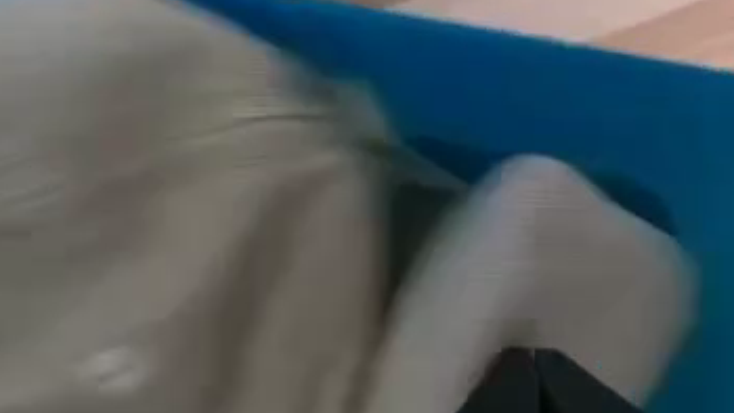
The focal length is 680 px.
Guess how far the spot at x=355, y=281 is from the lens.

5.2 inches

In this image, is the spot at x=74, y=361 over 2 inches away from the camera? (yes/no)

Yes

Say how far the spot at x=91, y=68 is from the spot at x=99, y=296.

1.5 inches

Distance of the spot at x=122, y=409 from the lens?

4.9 inches

